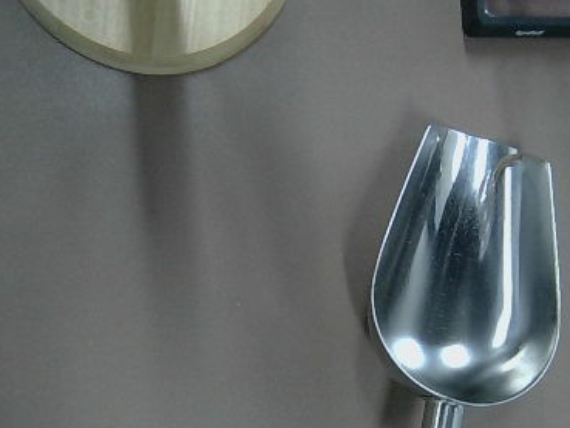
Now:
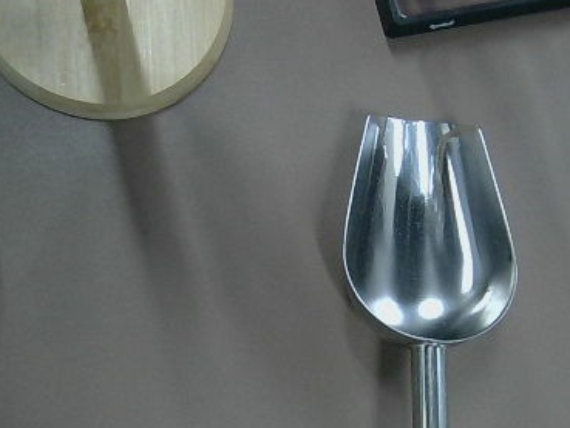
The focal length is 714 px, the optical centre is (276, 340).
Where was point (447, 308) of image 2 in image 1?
[473, 359]
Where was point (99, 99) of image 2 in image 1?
[125, 47]
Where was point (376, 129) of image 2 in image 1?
[435, 140]
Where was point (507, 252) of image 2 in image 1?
[552, 311]
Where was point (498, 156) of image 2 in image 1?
[559, 194]
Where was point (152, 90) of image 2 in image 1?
[188, 47]
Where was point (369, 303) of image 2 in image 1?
[390, 341]
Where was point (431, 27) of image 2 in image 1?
[517, 33]
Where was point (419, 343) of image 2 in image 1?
[436, 399]
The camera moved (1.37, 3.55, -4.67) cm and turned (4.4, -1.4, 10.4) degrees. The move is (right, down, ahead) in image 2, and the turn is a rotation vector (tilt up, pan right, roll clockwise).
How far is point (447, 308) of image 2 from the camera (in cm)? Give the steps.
Match in image 1: (473, 359)
Lens distortion: small
Corrected for the turn = (473, 359) rotated by (-4.4, 1.4, -10.4) degrees = (498, 376)
Disparity in y = 376 - 308 = 68 px
Pixels from centre = 376 - 340 = 36 px
Depth = (focal length · move down - pixels from centre · move ahead) / disparity = (714 · 3.55 - 36 · (-4.67)) / 68 = (2534.7 - (-168.12)) / 68 = 2702.82 / 68 = 39.7 cm
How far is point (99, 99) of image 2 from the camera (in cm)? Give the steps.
Match in image 1: (125, 47)
Lens distortion: small
Corrected for the turn = (125, 47) rotated by (-4.4, 1.4, -10.4) degrees = (103, 139)
Disparity in y = 139 - 99 = 40 px
Pixels from centre = 139 - 340 = -201 px
Depth = (focal length · move down - pixels from centre · move ahead) / disparity = (714 · 3.55 - (-201) · (-4.67)) / 40 = (2534.7 - 938.67) / 40 = 1596.03 / 40 = 39.9 cm
